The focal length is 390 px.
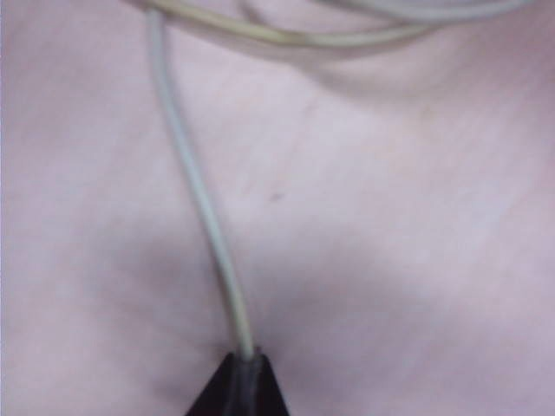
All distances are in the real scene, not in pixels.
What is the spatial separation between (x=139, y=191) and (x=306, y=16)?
58mm

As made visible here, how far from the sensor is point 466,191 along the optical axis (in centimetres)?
9.9

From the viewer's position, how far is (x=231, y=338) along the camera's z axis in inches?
4.02

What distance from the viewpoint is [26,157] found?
0.096 m

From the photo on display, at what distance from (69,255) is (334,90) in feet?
0.254

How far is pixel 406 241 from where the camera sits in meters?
0.101

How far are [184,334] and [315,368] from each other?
35 mm

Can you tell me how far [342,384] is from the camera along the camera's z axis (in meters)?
0.105

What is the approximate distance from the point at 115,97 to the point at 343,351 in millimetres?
86

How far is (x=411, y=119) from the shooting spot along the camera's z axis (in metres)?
0.097

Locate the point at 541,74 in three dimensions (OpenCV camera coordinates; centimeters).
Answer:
(6.3, -3.3, 9.6)

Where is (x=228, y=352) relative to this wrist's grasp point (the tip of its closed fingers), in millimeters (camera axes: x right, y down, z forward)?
(-5, -1, 8)

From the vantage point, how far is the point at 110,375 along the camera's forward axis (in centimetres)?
10.4

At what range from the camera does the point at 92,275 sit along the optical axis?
100 millimetres

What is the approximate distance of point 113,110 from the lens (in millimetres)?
95

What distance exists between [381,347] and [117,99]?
3.60 inches

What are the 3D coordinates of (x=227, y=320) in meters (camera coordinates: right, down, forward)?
(-0.015, 0.029, 0.101)

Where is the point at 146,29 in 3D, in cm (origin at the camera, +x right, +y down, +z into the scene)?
(-3.2, -4.2, 9.3)

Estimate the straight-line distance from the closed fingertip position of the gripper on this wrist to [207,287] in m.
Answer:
0.022

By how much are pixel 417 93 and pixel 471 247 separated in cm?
4.1

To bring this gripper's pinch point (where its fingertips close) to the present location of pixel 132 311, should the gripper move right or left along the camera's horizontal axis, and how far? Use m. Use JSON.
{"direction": "left", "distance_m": 0.030}
